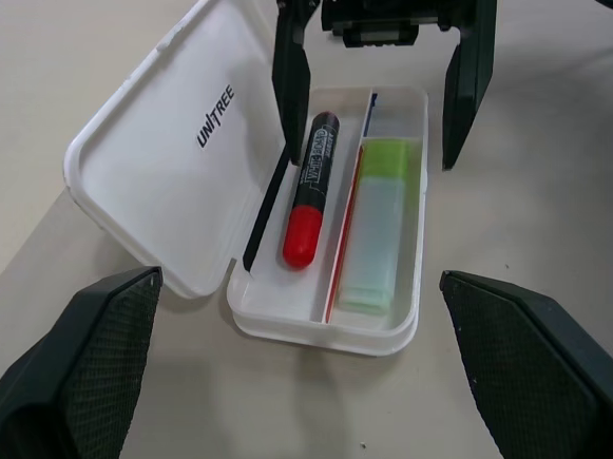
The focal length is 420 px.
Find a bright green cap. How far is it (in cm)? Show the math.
Location: (384, 155)
Edge pixels: (362, 158), (408, 159)
Apparent size = √((408 − 362)² + (159 − 158)²) = 46 px
Real size ≈ 2.6 cm
Distance = focal length × real size / apparent size = 420 × 2.6 / 46 = 23.7 cm
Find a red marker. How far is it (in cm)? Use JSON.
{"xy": [302, 234], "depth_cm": 21.2}
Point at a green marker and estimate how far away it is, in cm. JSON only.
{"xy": [372, 250], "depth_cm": 21.1}
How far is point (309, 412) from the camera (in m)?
0.167
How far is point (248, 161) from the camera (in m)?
0.221
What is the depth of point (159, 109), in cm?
16.3
